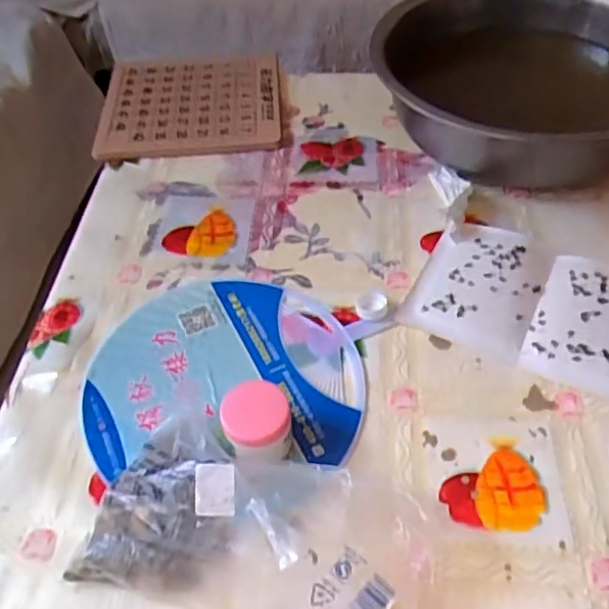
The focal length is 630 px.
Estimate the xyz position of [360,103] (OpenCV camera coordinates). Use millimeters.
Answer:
(81, -290, 918)

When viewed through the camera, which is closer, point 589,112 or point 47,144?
point 589,112

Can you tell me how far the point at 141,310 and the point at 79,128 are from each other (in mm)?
870

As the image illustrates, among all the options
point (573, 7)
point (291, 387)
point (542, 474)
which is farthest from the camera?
point (573, 7)

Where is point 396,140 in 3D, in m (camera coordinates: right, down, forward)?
(0.135, -0.240, 0.928)

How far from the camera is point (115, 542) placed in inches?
18.95

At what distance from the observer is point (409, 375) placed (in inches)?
24.00

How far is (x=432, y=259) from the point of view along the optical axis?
0.70m

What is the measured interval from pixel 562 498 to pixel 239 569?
268 millimetres

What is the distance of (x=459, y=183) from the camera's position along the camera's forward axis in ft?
2.47

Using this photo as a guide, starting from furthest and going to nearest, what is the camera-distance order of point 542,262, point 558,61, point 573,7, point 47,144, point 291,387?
point 47,144 > point 558,61 > point 573,7 > point 542,262 > point 291,387

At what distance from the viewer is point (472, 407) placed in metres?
0.58

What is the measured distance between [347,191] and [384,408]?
0.32 m

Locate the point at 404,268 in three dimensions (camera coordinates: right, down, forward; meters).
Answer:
(0.112, -0.041, 0.713)

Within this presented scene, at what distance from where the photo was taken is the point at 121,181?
2.732 ft

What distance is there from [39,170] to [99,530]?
1.04m

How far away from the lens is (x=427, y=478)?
0.54 m

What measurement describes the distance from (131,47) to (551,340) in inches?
49.63

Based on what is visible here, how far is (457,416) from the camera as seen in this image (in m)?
0.57

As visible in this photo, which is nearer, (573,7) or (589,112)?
(573,7)

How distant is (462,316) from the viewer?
2.121 ft

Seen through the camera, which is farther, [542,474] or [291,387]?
[291,387]

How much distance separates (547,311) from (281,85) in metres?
0.55
